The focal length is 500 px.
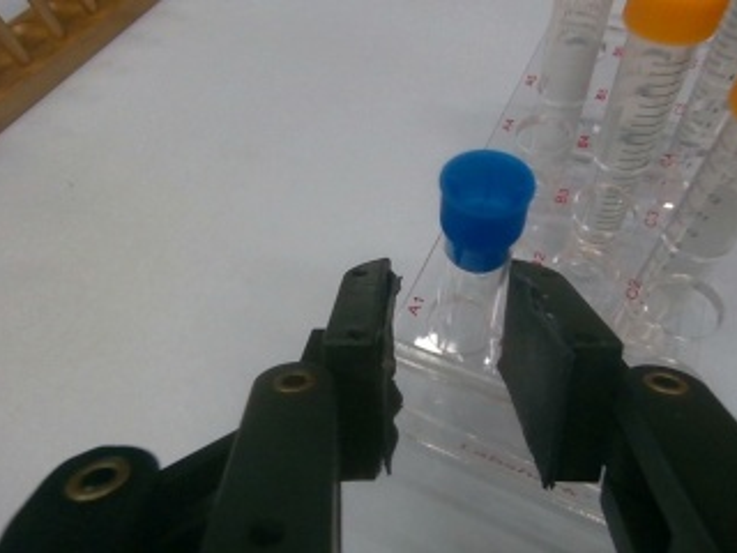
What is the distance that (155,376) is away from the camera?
20.8 cm

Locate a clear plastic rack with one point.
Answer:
(454,455)

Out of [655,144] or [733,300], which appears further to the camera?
[733,300]

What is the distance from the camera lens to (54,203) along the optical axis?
0.901 ft

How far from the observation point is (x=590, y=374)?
71mm

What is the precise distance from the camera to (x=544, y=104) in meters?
0.16

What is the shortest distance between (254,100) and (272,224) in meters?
0.10

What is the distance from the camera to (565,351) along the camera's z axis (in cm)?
7.1

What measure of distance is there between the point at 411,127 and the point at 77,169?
18.7 centimetres

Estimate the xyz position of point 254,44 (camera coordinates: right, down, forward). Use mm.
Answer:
(-74, -152, 333)

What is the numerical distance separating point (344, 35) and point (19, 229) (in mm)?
217

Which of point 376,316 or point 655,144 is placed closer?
point 376,316

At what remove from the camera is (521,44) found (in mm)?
294

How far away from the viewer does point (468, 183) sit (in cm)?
8.6

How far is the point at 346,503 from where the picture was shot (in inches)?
6.64

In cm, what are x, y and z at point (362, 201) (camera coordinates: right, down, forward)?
(-0.2, -3.6, 24.3)

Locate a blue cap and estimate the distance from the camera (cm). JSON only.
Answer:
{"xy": [487, 208], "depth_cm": 8.4}

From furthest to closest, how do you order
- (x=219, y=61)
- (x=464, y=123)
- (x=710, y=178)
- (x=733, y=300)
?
(x=219, y=61)
(x=464, y=123)
(x=733, y=300)
(x=710, y=178)

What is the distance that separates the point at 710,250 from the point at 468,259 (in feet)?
0.24
